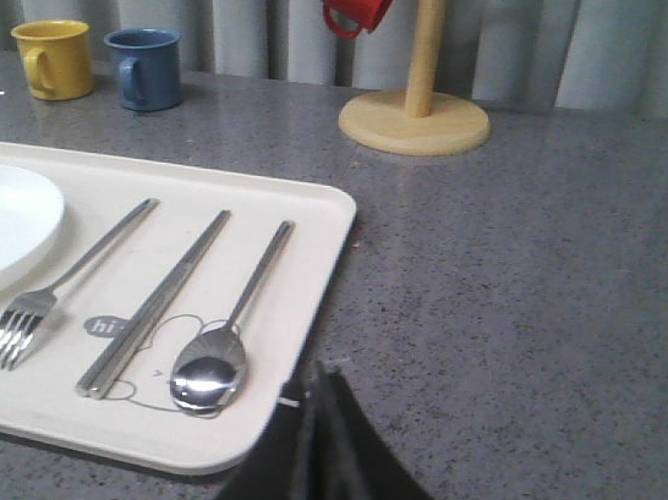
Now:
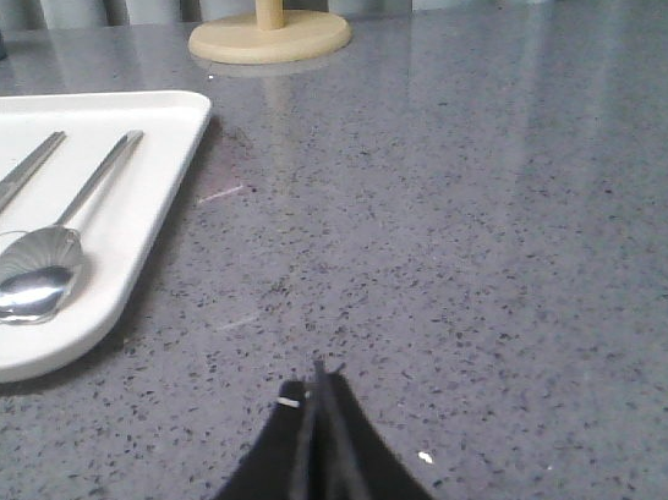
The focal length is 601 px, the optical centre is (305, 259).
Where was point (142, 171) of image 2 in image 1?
[291, 269]
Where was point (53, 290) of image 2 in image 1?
[220, 386]
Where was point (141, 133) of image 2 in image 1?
[293, 225]
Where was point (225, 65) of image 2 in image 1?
[369, 149]
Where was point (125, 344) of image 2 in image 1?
hidden
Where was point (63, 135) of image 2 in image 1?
[229, 213]
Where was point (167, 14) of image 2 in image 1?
[322, 74]
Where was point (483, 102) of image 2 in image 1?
[607, 245]
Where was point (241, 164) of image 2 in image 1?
[374, 276]
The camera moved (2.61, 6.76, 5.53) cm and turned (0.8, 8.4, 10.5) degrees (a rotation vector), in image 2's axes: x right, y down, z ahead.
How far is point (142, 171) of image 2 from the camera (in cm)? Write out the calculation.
Same point in image 1: (291, 269)
Lens distortion: small
Corrected for the turn = (291, 269) rotated by (-0.8, -8.4, -10.5) degrees = (205, 288)
Disparity in y = 288 - 171 = 117 px
Pixels from centre = 288 - 259 = 29 px
Depth = (focal length * move down - pixels from centre * move ahead) / disparity = (601 * 6.76 - 29 * 5.53) / 117 = (4062.76 - 160.37) / 117 = 3902.39 / 117 = 33.4 cm
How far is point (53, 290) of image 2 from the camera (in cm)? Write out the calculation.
Same point in image 1: (220, 386)
Lens distortion: small
Corrected for the turn = (220, 386) rotated by (-0.8, -8.4, -10.5) degrees = (154, 421)
Disparity in y = 421 - 290 = 131 px
Pixels from centre = 421 - 259 = 162 px
Depth = (focal length * move down - pixels from centre * move ahead) / disparity = (601 * 6.76 - 162 * 5.53) / 131 = (4062.76 - 895.86) / 131 = 3166.9 / 131 = 24.2 cm
